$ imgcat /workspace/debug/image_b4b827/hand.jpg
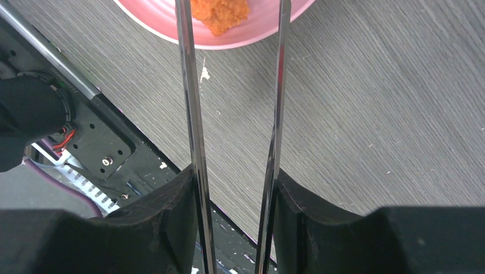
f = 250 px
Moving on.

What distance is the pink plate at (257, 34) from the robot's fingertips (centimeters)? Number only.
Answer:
10.1
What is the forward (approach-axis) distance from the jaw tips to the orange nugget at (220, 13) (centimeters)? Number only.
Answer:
9.3
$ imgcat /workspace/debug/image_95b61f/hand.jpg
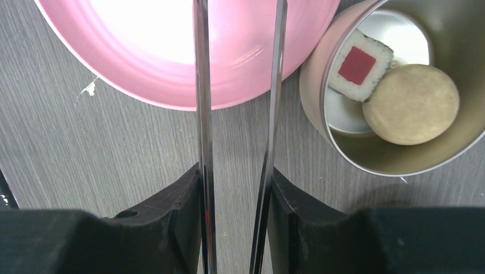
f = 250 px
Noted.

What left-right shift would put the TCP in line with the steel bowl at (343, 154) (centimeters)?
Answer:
6.8 to the right
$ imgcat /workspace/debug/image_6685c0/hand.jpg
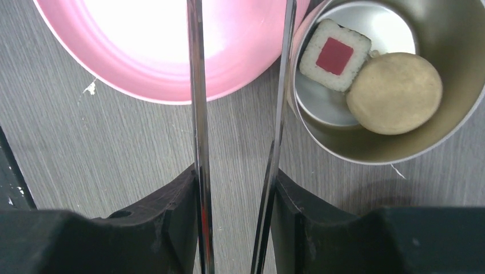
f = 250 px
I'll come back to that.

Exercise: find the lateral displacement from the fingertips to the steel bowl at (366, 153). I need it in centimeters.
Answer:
9.1 to the right
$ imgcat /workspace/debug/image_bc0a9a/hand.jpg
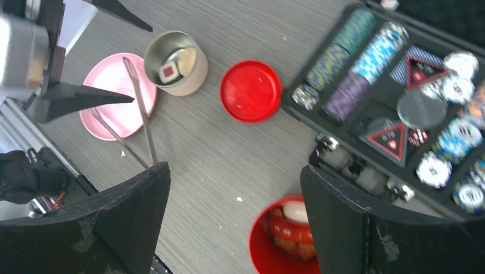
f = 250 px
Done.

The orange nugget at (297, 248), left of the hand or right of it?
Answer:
right
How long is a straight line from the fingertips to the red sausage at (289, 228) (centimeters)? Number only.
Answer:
25.5
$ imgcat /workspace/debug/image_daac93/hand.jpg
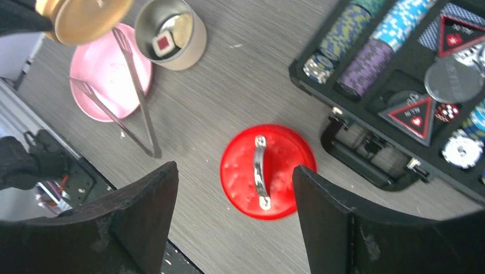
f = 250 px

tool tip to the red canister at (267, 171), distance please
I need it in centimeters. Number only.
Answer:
11.4
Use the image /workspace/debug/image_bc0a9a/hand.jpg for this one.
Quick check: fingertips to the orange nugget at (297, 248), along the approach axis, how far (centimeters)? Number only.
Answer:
3.3
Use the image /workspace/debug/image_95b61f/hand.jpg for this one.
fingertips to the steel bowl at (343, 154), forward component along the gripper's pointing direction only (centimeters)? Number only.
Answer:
1.0
